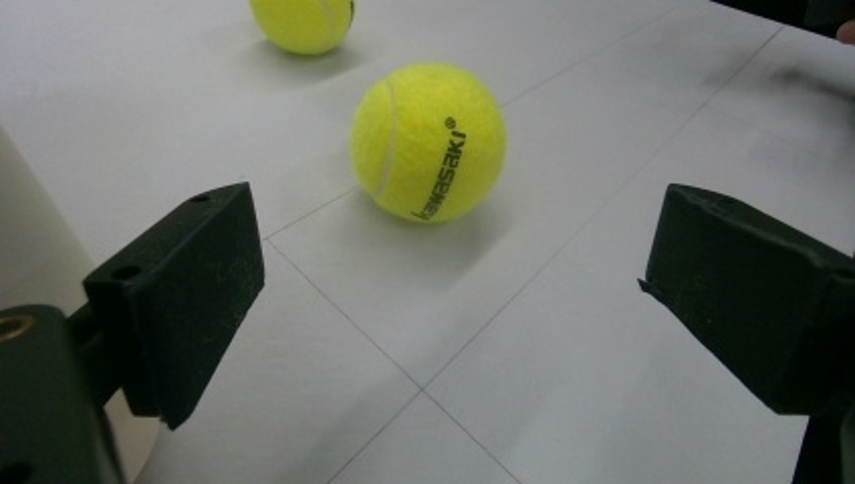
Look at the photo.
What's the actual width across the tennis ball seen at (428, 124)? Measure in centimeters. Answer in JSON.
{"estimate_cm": 6.1}
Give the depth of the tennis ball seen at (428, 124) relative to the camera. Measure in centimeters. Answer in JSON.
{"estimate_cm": 15.8}
